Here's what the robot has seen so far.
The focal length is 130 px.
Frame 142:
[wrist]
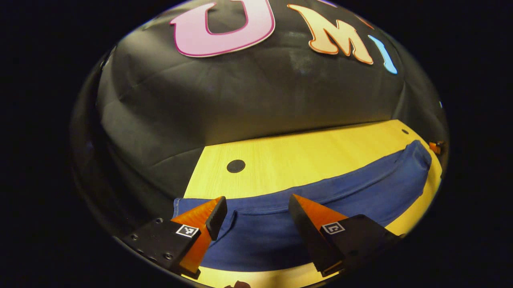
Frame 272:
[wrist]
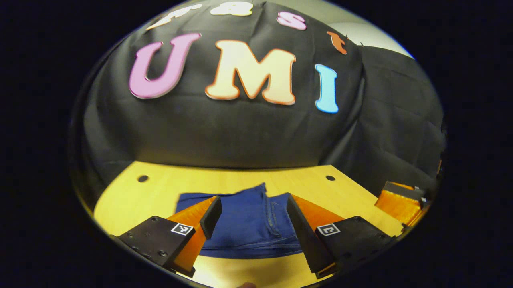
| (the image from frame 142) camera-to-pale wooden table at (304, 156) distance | 38.3 cm |
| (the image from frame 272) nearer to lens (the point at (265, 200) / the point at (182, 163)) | the point at (265, 200) |
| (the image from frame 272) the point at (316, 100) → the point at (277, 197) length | 47.3 cm |
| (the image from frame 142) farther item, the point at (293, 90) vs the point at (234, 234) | the point at (293, 90) |
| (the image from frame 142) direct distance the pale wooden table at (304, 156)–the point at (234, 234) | 31.7 cm |
